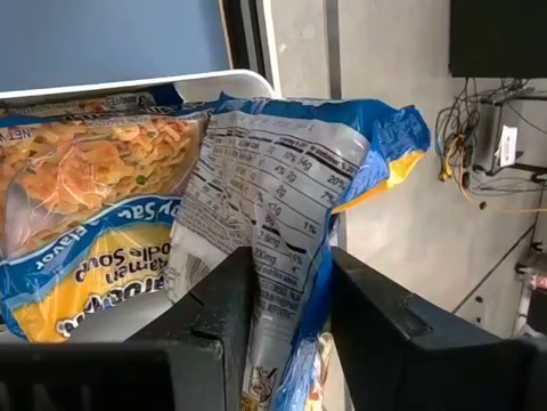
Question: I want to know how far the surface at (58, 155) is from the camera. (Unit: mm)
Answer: 144mm

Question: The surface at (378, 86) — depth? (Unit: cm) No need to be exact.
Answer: 180cm

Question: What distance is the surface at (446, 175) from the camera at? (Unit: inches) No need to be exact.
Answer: 100in

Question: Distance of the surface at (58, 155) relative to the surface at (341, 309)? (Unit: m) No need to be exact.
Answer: 0.12m

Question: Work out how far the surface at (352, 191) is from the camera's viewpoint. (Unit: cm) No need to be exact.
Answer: 9cm

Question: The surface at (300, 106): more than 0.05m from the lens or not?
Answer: yep

